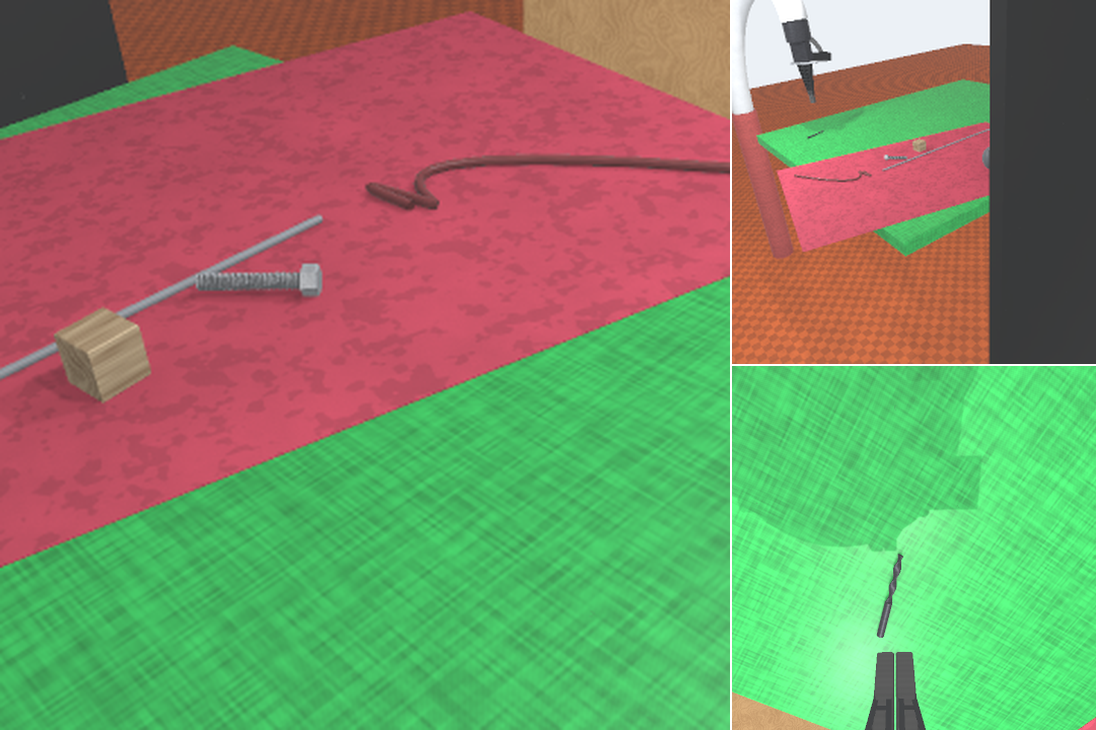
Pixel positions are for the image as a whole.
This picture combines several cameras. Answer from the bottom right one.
### From fingertips to the drill bit at pixel (890, 598), what's the distance (meters)? Round it. Reply in plain English.
From the end effector fingertips to the drill bit at pixel (890, 598) it is 0.09 metres.

